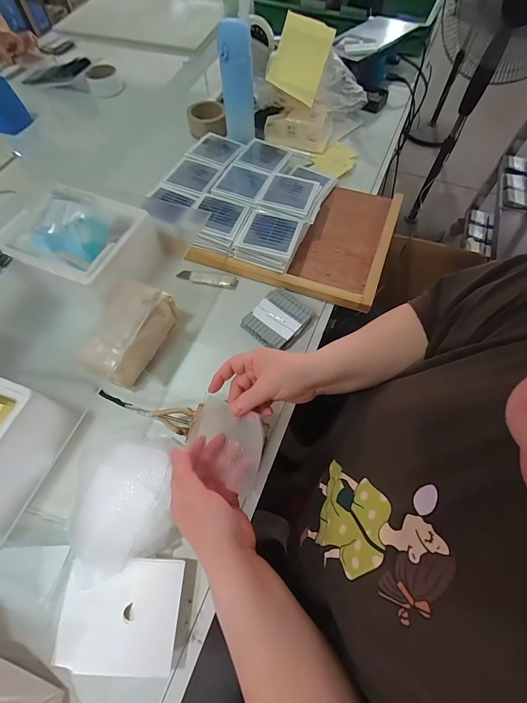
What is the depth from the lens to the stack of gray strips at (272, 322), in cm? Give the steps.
Opposite edges: (300, 298), (258, 341)
Actual size across the line of sight ≈ 10.0 cm
Size in pixels = √((300 − 258)² + (341 − 298)²) = 60 px
Focal length ≈ 320 px
Depth = focal length × actual size / size in pixels = 320 × 10.0 / 60 = 53.3 cm
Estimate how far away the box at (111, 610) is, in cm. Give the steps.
Opposite edges: (59, 619), (178, 619)
Actual size across the line of sight ≈ 13.0 cm
Size in pixels = 178 − 59 = 119 px
Depth = focal length × actual size / size in pixels = 320 × 13.0 / 119 = 35.0 cm
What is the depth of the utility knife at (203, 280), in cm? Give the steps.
Opposite edges: (177, 274), (238, 284)
Actual size across the line of sight ≈ 11.2 cm
Size in pixels = √((238 − 177)² + (284 − 274)²) = 62 px
Depth = focal length × actual size / size in pixels = 320 × 11.2 / 62 = 57.8 cm
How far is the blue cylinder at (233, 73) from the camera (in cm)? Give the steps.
Opposite edges: (233, 17), (240, 143)
Actual size across the line of sight ≈ 27.5 cm
Size in pixels = √((240 − 233)² + (143 − 17)²) = 126 px
Depth = focal length × actual size / size in pixels = 320 × 27.5 / 126 = 69.8 cm
